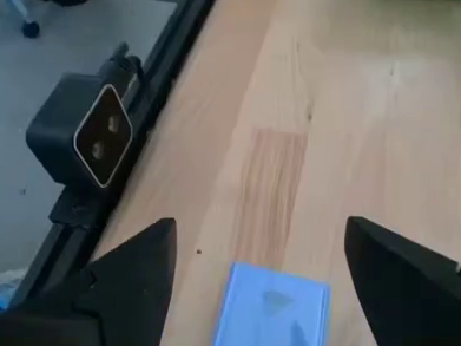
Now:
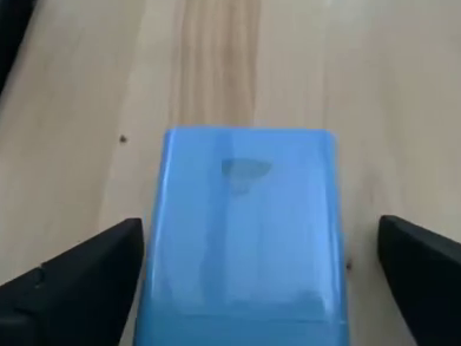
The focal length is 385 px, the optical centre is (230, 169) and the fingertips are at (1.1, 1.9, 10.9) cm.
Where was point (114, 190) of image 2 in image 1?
[189, 287]
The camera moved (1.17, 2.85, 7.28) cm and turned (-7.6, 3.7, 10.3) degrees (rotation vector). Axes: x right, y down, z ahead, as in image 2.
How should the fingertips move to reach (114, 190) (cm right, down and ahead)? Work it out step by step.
In image 1: (189, 287)
Lens distortion: small
Without the rotation = (189, 287) rotated by (7.6, -3.7, -10.3) degrees = (182, 241)
Disparity in x = 182 − 114 = 68 px
Pixels from centre = 182 − 230 = -48 px
Depth = (focal length × move right − pixels from centre × move ahead) ÷ disparity = (385 × 1.17 − (-48) × 7.28) ÷ 68 = (450.45 − (-349.44)) ÷ 68 = 799.89 ÷ 68 = 11.8 cm
Right of the camera = (x − centre x) × depth ÷ focal length = (114 − 230) × 11.8 ÷ 385 = -3.6 cm
Down from the camera = (y − centre y) × depth ÷ focal length = (190 − 169) × 11.8 ÷ 385 = 0.6 cm
From the fingertips = (right, down, depth) − fingertips = (-3.6, 0.6, 11.8) − (1.1, 1.9, 10.9) = (-4.7, -1.3, 0.9) cm
Would closing now pinch that exact spot? maybe
